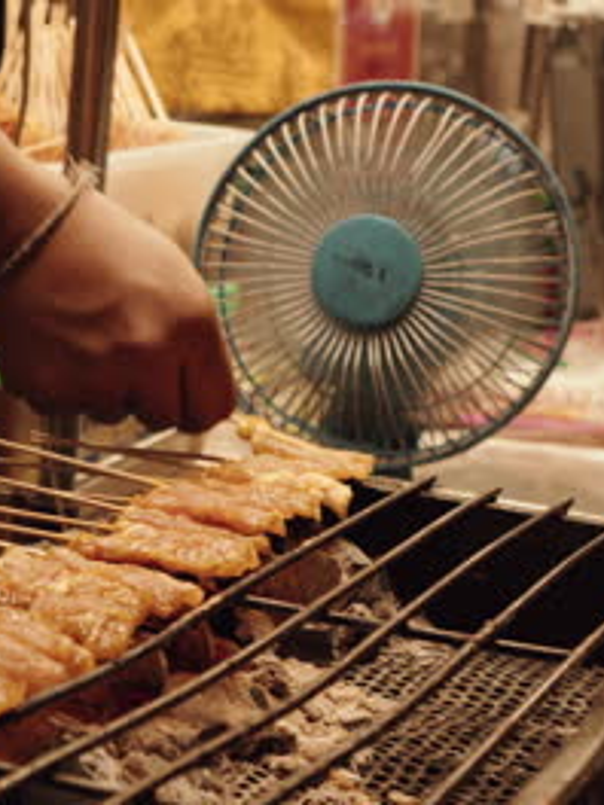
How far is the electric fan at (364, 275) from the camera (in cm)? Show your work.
Edges: (386, 81), (386, 469)
Actual size: about 19.7 cm
Size in pixels = 469 - 81 = 388 px
Focal length: about 2500 px
Depth = focal length * actual size / size in pixels = 2500 * 19.7 / 388 = 126.9 cm
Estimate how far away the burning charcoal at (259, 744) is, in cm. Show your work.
Edges: (230, 751), (296, 743)
Actual size: about 2.6 cm
Size in pixels = sqrt((296 - 230)^2 + (751 - 743)^2) = 66 px
Depth = focal length * actual size / size in pixels = 2500 * 2.6 / 66 = 98.5 cm
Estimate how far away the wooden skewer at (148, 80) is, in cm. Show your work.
Edges: (124, 30), (164, 120)
Actual size: about 5.9 cm
Size in pixels = sqrt((164 - 124)^2 + (120 - 30)^2) = 98 px
Depth = focal length * actual size / size in pixels = 2500 * 5.9 / 98 = 150.5 cm
